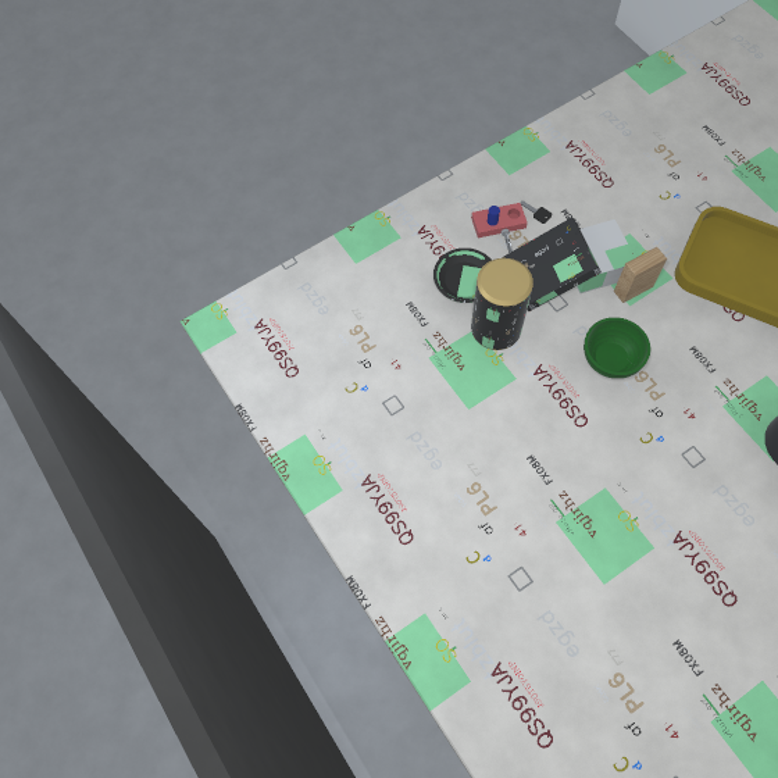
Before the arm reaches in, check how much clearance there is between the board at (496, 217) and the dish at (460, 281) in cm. 2.8
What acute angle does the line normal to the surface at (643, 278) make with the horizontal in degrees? 1
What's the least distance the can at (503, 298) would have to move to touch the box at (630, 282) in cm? 13.5
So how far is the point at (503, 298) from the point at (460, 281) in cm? 15.9
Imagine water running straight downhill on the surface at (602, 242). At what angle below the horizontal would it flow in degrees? 0
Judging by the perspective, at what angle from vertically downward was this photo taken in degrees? 24
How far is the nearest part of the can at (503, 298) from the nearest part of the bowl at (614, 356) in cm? 7.9
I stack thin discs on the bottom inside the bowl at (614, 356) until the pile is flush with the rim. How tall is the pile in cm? 3.2
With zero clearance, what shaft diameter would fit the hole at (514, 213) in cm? 1.8
